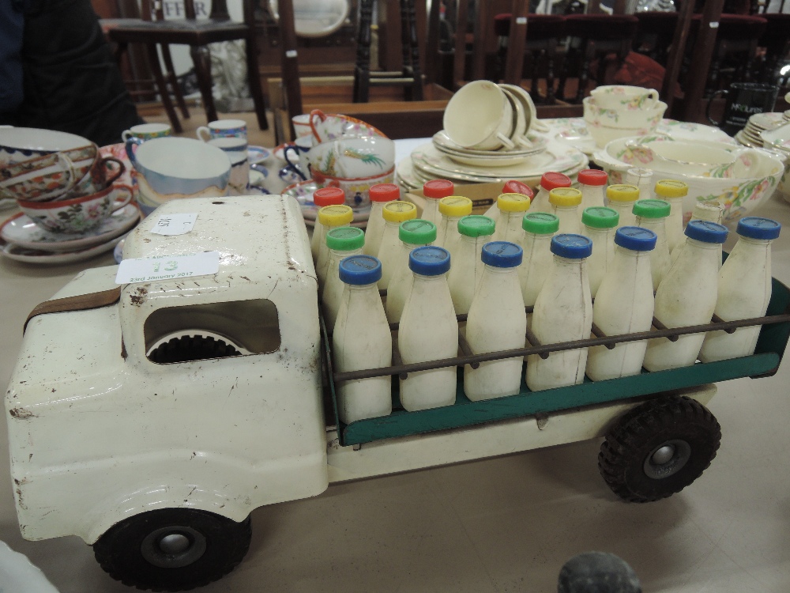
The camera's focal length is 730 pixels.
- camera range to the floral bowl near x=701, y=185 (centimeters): 70
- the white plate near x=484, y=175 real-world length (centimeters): 19
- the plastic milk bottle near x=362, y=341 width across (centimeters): 4
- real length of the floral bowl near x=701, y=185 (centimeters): 19
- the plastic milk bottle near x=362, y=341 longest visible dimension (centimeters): 11
